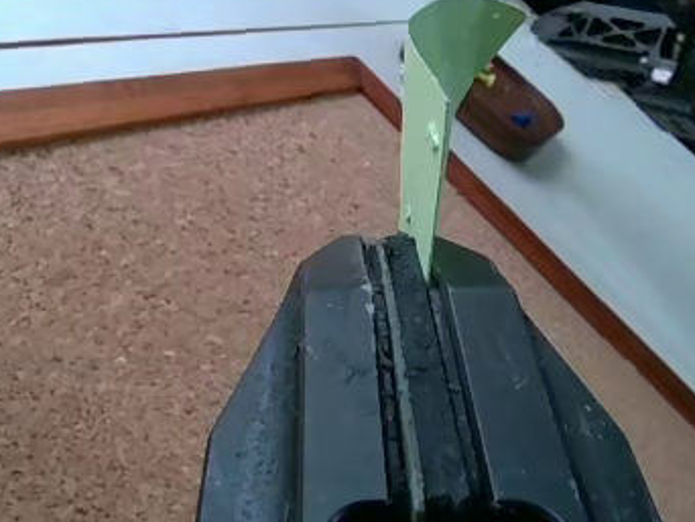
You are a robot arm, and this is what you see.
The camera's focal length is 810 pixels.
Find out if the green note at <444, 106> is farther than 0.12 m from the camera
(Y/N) N
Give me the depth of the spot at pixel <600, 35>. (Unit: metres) around 0.379 m
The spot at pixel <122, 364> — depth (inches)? around 6.7 in
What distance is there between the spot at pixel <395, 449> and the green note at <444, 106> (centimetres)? around 4.3 cm
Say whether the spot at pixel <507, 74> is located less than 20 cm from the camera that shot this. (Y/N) N
